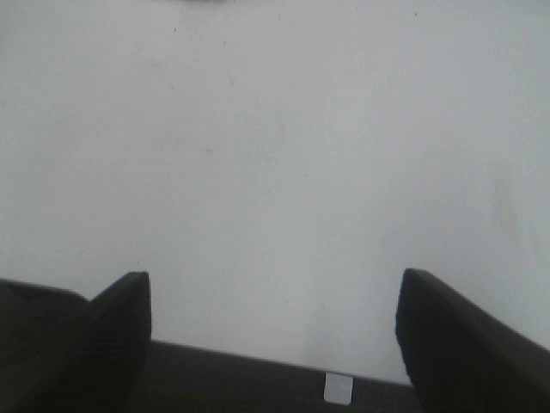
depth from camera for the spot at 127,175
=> 37.7 centimeters
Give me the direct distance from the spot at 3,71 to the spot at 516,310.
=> 50.4 centimeters
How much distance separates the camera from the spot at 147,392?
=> 30.7 centimeters
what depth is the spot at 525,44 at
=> 46.5 centimeters
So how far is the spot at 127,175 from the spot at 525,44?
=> 43.1 centimeters
